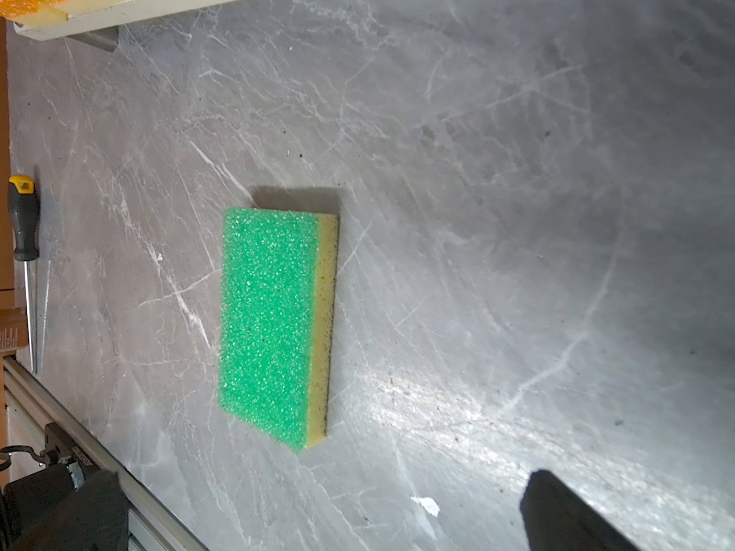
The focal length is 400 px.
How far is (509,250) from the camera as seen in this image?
0.160 m

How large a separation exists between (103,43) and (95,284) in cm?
20.7

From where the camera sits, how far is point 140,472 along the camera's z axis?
0.343 meters

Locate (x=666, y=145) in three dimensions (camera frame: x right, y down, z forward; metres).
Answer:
(0.092, -0.039, 0.133)

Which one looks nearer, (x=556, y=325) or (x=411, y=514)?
(x=556, y=325)

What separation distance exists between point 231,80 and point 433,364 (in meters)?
0.199

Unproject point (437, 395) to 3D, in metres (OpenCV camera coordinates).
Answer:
(0.030, 0.050, 0.182)

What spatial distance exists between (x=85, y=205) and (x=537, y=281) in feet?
1.357

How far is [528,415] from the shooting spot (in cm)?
16.2

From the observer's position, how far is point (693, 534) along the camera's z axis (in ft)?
0.455

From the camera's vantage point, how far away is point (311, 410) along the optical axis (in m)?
0.207

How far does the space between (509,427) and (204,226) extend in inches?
8.50

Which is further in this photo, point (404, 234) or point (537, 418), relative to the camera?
point (404, 234)

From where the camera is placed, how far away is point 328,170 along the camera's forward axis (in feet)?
0.671

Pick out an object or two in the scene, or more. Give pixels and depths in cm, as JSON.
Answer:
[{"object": "screwdriver", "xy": [23, 216], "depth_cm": 43.2}]

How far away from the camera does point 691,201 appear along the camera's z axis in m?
0.131

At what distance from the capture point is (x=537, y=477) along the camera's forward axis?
0.095 m
